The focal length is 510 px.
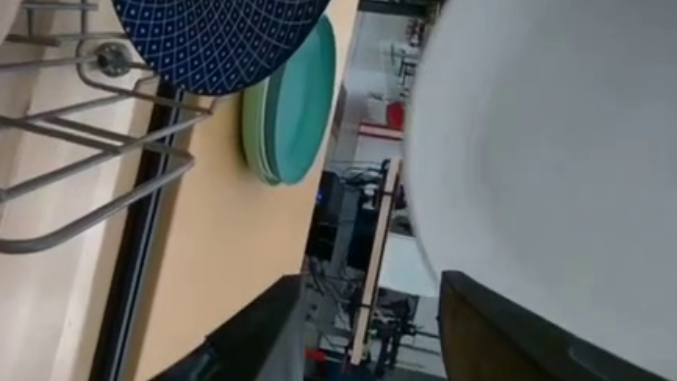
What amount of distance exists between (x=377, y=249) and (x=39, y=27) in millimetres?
2813

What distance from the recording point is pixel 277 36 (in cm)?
25.5

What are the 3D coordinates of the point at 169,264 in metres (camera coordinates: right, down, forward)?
(-0.187, 0.082, 0.552)

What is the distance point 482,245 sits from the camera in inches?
7.69

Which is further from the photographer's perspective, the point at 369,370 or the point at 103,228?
the point at 369,370

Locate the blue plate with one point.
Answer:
(230, 5)

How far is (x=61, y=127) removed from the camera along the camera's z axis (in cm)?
32.7

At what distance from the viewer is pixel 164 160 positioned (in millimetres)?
476

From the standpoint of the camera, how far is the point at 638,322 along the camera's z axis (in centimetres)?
18.8

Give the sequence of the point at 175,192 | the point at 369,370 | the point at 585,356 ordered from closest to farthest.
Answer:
the point at 585,356 → the point at 175,192 → the point at 369,370

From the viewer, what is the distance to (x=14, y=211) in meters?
0.318

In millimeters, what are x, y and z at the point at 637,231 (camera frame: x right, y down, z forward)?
(115, 16, 199)

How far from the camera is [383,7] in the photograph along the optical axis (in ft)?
11.753

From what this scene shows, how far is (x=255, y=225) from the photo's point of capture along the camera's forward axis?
0.836 m

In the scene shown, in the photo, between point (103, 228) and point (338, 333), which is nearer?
point (103, 228)

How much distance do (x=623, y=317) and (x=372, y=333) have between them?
318.0cm

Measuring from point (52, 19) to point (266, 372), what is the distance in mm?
335

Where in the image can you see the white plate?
(629, 169)

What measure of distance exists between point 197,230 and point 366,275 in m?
2.519
